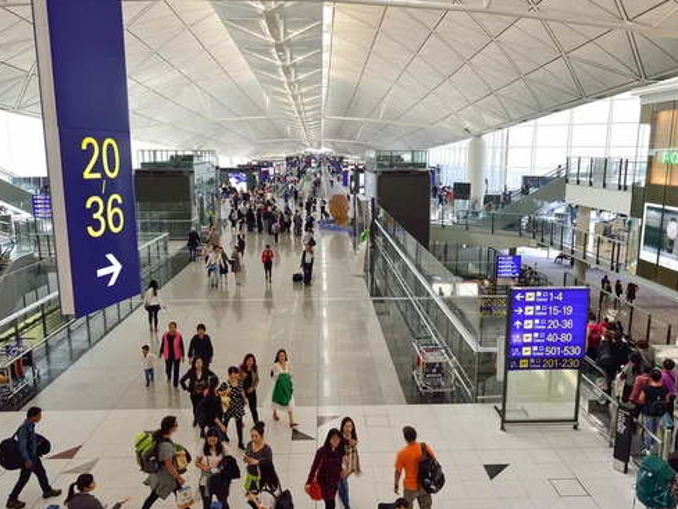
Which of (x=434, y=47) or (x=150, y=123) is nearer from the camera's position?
(x=434, y=47)

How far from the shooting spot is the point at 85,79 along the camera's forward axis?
145 inches

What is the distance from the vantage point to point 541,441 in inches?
338

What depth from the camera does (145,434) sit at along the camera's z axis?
6452 mm

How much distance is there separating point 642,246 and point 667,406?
448 inches

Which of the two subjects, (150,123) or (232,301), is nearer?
(232,301)

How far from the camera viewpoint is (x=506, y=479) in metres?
7.56

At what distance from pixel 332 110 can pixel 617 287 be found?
55.9 meters

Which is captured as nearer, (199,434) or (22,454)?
(22,454)

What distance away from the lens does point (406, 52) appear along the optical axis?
32991mm

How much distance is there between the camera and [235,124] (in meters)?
75.4

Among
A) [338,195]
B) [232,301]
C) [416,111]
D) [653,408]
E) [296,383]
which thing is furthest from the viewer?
[416,111]

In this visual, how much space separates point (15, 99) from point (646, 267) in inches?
1301

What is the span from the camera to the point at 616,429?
25.9ft

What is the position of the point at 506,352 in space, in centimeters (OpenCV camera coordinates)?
(252, 148, 880)

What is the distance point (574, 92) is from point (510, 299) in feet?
71.2

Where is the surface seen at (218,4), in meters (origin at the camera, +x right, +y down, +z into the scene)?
(-5.07, -10.52, 24.99)

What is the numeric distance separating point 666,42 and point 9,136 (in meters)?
44.3

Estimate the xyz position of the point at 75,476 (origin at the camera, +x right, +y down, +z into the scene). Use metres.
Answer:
(-3.44, 2.90, 7.67)

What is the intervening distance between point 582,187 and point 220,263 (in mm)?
16412

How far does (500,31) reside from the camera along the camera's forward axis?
24122 mm

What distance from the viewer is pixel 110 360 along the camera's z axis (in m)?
12.5

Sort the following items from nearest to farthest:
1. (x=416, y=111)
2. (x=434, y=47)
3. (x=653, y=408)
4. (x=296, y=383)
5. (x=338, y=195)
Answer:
(x=653, y=408) < (x=296, y=383) < (x=434, y=47) < (x=338, y=195) < (x=416, y=111)
